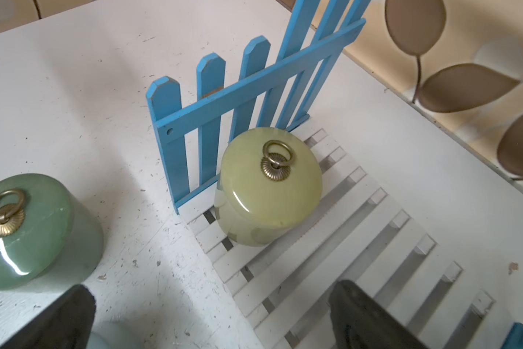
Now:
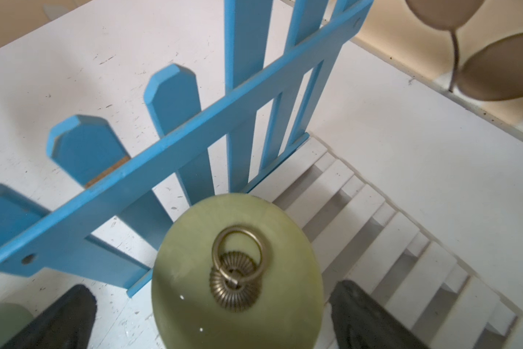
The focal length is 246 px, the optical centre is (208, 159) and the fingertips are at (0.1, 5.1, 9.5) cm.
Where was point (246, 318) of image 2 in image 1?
[280, 185]
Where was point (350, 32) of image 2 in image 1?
[348, 40]
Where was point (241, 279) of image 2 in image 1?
[280, 163]
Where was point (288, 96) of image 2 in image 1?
[306, 75]
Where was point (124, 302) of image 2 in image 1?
[166, 216]
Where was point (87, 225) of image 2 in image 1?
[193, 122]
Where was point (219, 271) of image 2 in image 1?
[267, 159]
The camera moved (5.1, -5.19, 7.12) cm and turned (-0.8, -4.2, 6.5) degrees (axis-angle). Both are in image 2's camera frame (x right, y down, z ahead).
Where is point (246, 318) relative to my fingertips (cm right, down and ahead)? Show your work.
Match in image 1: (280, 185)
Lens distortion: small
With the camera's turn undone = (280, 185) rotated by (0.8, 4.2, -6.5) degrees = (302, 173)
Shift in y = 173 - 318 = -145 px
Pixels from centre = 173 - 159 = 14 px
Depth = (focal length * move down - pixels from centre * move ahead) / shift = (246 * (-5.19) - 14 * 7.12) / (-145) = (-1276.74 - 99.68) / (-145) = -1376.42 / (-145) = 9.5 cm
Right of the camera ≈ 1.5 cm
Down from the camera ≈ 5.8 cm
Offset = (right, down, depth) - fingertips = (1.5, 5.8, 9.5) - (0.1, 5.1, 9.5) = (1.4, 0.7, 0.0) cm
If I closed now, would that point be between the fingertips? yes
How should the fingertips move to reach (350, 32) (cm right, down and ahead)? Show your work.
Match in image 1: (348, 40)
Lens distortion: small, but non-square pixels can throw off triangulation
Depth ≈ 14.5 cm
Right of the camera ≈ 8.4 cm
Down from the camera ≈ -7.0 cm
Offset = (right, down, depth) - fingertips = (8.4, -7.0, 14.5) - (0.1, 5.1, 9.5) = (8.3, -12.1, 5.0) cm
If I closed now, would that point be between the fingertips? no
